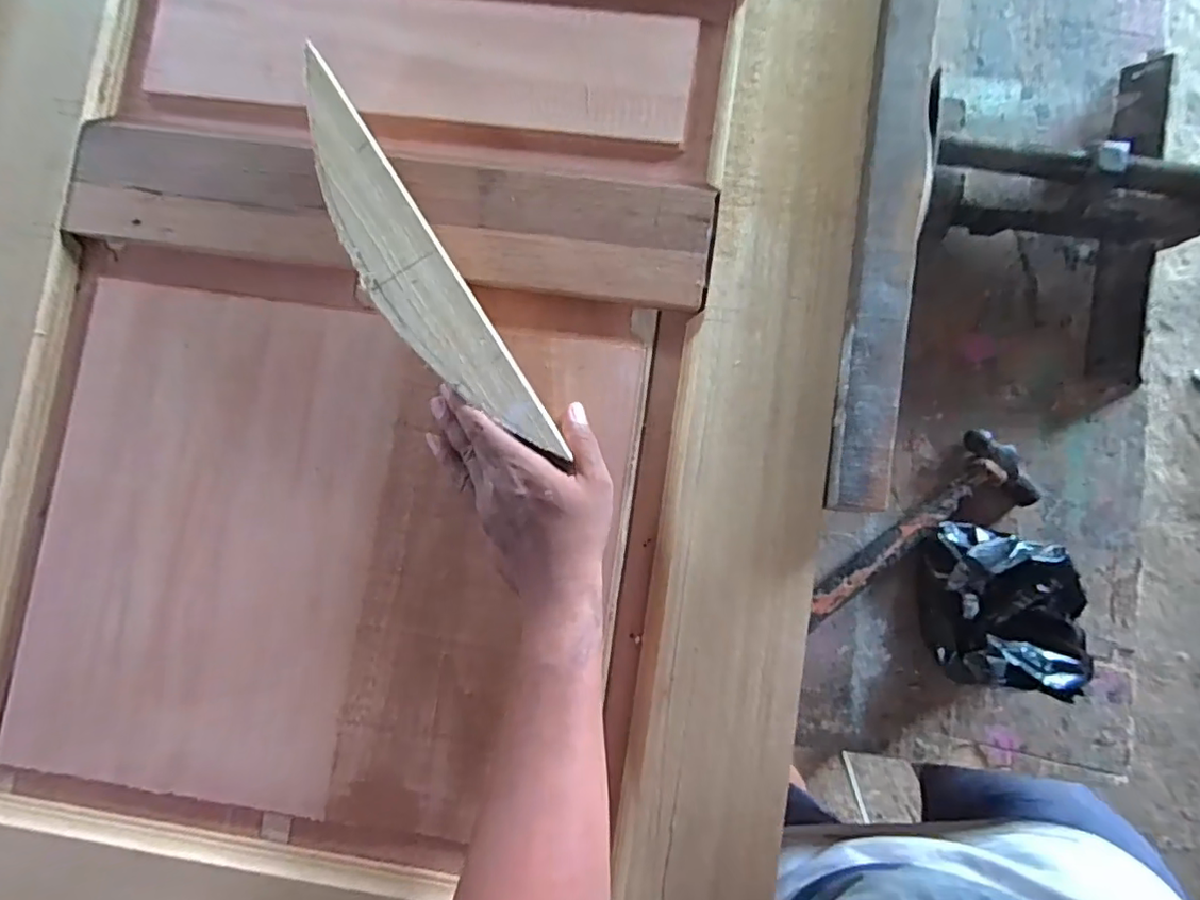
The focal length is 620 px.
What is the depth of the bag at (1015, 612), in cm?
49.4
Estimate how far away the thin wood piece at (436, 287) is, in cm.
46.4
